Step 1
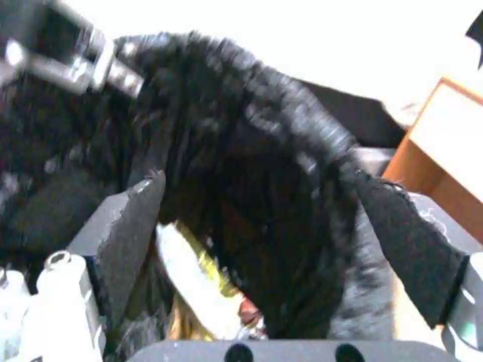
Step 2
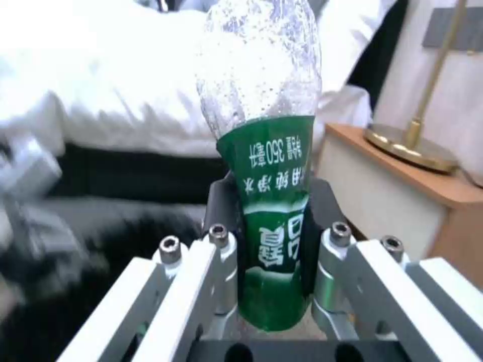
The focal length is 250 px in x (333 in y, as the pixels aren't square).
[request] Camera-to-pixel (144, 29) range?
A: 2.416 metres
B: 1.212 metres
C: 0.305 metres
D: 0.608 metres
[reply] D: 0.608 metres
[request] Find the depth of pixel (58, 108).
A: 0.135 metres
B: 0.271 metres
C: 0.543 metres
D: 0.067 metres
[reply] C: 0.543 metres
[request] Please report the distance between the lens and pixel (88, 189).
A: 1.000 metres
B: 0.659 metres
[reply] B: 0.659 metres
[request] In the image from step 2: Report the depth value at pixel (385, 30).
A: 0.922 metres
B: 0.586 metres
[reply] A: 0.922 metres
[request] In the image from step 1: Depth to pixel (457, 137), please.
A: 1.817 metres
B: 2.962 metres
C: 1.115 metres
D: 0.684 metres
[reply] D: 0.684 metres
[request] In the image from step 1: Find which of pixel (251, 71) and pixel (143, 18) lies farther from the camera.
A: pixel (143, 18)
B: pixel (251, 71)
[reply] A: pixel (143, 18)
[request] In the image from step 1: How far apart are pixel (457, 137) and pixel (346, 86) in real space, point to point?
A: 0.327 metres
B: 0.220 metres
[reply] A: 0.327 metres
